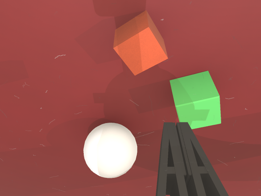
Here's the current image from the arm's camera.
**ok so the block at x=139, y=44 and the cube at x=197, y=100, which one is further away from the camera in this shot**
cube

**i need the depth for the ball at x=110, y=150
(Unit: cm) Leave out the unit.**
19.6

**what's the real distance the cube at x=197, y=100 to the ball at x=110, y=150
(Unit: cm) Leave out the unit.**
9.1

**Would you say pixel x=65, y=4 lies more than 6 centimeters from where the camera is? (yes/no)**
Yes

